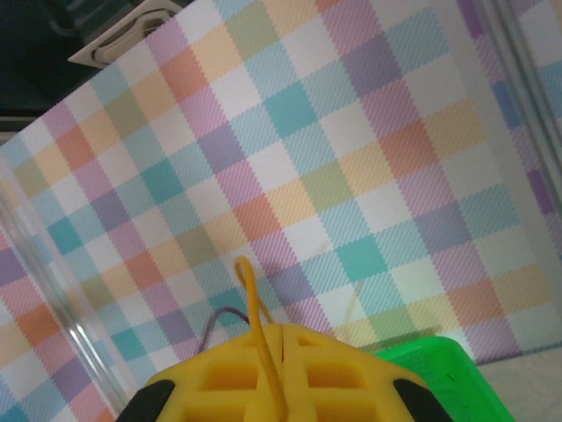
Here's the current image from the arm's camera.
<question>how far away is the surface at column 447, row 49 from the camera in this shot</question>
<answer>The distance between the lens and the surface at column 447, row 49 is 61.6 cm.</answer>
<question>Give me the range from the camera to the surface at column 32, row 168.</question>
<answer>The camera sees the surface at column 32, row 168 at a depth of 90.1 cm.</answer>
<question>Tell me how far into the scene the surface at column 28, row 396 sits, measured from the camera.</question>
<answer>Seen from the camera, the surface at column 28, row 396 lies at a depth of 82.9 cm.</answer>
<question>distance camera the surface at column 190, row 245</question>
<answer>The surface at column 190, row 245 sits 84.3 cm from the camera.</answer>
